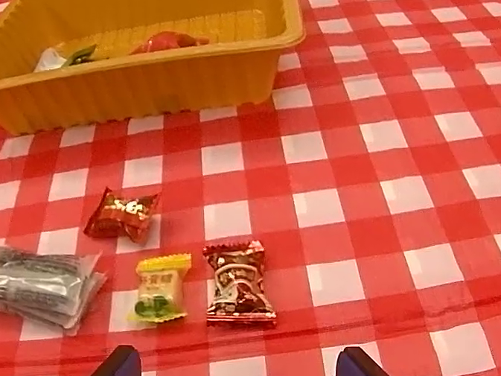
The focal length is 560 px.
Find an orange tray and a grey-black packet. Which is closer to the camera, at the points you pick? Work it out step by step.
Orange tray: pixel (136, 83), depth ≈ 38.2 cm
Grey-black packet: pixel (33, 287), depth ≈ 29.4 cm
Depths: 29.4 < 38.2
Closer: grey-black packet
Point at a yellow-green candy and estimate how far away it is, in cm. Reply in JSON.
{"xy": [160, 289], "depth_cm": 29.5}
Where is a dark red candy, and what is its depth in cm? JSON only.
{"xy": [240, 284], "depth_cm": 28.4}
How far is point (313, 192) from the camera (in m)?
0.341
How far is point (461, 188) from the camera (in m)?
0.326
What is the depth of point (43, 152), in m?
0.411
